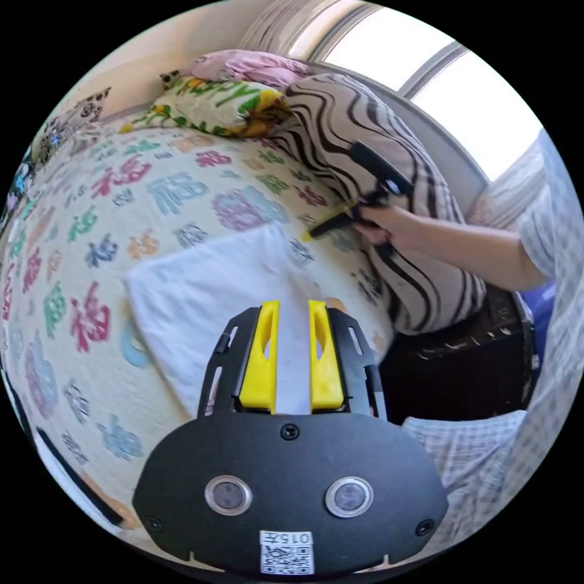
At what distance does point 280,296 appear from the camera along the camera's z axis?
37.8cm

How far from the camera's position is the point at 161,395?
0.720 feet

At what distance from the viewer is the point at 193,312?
294mm

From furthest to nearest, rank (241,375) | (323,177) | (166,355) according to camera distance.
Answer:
1. (323,177)
2. (166,355)
3. (241,375)

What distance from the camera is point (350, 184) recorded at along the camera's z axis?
1.457 ft

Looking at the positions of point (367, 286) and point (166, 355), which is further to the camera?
point (367, 286)

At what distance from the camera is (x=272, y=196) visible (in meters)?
0.51

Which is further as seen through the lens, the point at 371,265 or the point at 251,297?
the point at 371,265

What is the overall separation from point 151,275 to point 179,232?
125mm

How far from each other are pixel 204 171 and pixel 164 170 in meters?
0.15

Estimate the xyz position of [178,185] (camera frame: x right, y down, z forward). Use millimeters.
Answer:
(-349, -339, 375)

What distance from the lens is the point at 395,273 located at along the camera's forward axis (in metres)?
0.44

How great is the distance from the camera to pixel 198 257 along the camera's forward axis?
1.093 feet

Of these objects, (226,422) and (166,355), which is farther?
(166,355)

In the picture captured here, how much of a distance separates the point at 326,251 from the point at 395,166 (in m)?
0.35

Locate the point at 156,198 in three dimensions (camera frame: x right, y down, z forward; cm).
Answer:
(-38.5, -27.9, 33.3)

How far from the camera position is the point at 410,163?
0.35m

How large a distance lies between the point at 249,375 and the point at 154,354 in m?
0.29

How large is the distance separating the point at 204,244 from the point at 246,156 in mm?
522

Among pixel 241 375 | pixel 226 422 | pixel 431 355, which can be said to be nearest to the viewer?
pixel 226 422

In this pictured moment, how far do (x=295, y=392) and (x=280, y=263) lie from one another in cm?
29.4

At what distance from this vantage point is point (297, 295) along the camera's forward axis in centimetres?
39.7

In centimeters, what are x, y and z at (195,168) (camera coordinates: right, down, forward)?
(-34.1, -44.6, 42.7)
